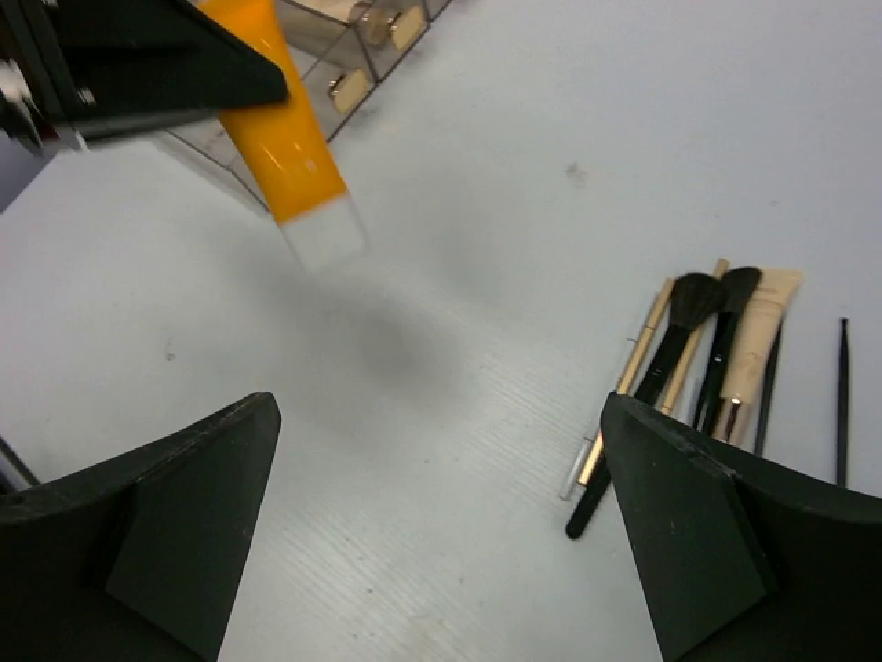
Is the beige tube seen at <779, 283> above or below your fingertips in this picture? above
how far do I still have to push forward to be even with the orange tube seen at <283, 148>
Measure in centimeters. 11.5 centimeters
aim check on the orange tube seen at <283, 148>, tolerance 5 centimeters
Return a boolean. false
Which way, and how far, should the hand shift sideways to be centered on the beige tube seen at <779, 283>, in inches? 8.6 inches to the right
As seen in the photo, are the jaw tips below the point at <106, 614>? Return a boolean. false
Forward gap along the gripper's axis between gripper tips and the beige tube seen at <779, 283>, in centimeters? 16.7 centimeters
